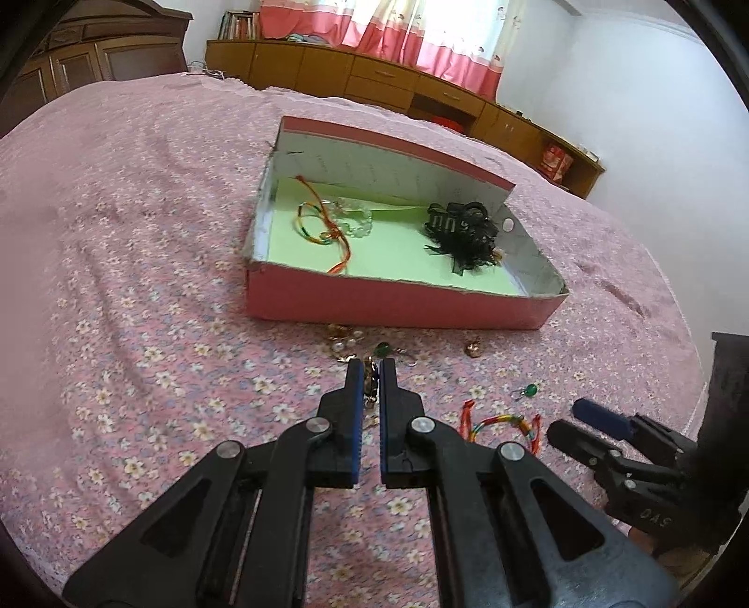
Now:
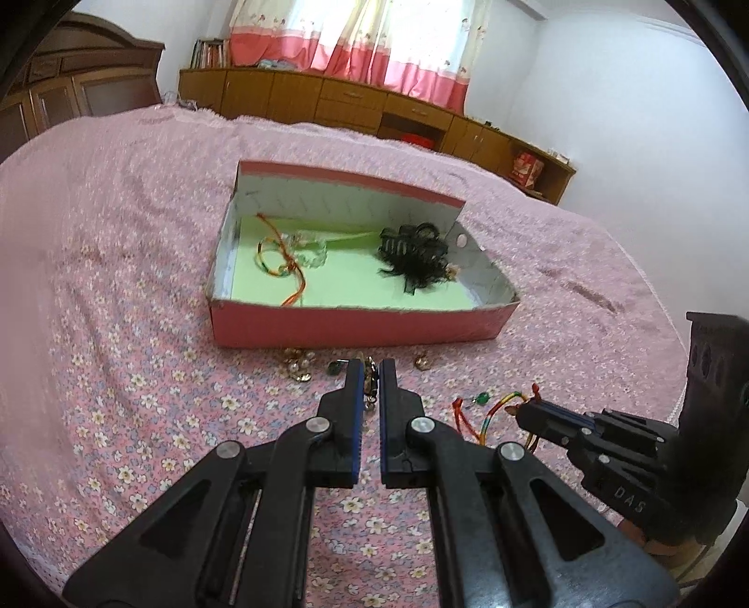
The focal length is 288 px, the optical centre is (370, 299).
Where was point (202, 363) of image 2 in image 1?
[231, 336]
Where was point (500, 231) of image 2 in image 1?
[538, 220]
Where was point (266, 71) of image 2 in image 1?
[296, 45]
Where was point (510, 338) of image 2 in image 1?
[553, 331]
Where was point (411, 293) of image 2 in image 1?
[459, 273]
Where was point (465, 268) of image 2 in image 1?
[510, 254]
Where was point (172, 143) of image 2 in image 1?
[201, 106]
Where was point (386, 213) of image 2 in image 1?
[434, 188]
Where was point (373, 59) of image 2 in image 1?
[406, 40]
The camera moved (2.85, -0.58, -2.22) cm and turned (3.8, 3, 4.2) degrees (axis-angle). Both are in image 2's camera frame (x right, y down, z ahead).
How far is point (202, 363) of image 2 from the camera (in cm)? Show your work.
In image 1: (231, 336)
Lens distortion: too large to triangulate
Depth ≈ 17.4 cm
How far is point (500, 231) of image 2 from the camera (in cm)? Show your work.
In image 1: (538, 220)
Lens distortion: too large to triangulate
Depth ≈ 50.1 cm
